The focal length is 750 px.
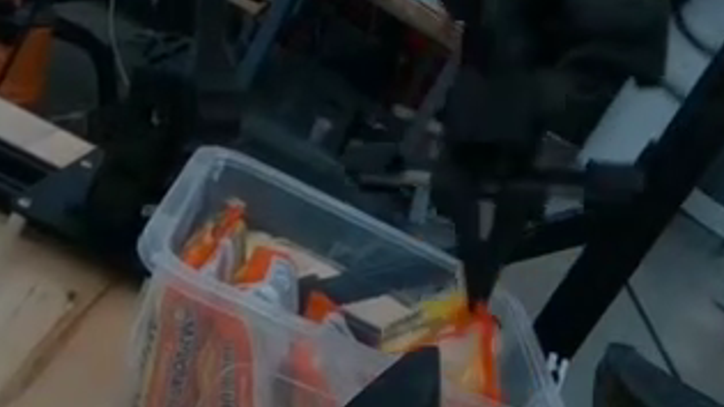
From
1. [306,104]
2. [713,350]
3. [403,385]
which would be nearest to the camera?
[403,385]

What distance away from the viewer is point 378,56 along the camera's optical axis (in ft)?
9.90

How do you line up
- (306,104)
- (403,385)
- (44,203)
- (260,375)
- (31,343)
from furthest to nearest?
1. (306,104)
2. (44,203)
3. (31,343)
4. (260,375)
5. (403,385)

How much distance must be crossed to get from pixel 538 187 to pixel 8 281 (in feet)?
1.23

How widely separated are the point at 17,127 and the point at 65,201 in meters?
0.15

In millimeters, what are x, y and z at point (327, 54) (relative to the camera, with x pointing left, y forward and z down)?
(127, 3080, -594)

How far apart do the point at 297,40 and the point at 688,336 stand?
3.13 metres

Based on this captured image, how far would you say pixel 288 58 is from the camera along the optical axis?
3.00 metres

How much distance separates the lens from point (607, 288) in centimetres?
58.3

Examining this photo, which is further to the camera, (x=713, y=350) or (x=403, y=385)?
(x=713, y=350)

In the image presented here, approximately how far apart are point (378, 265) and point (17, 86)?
2213mm

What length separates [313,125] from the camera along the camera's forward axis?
2936mm

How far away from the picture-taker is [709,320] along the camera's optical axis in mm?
4955

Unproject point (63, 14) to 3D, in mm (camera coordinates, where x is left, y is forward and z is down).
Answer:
(1007, 2741, -638)

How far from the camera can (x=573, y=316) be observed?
59.6 centimetres

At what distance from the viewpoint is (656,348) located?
4.00 metres

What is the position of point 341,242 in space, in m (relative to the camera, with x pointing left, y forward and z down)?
(0.014, 0.568, 0.030)

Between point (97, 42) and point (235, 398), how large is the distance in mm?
2640

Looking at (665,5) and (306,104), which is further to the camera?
(306,104)

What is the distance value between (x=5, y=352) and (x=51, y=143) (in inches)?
12.16

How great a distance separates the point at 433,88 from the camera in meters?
2.89

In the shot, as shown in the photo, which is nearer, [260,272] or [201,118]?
[260,272]

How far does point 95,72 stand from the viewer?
2985mm
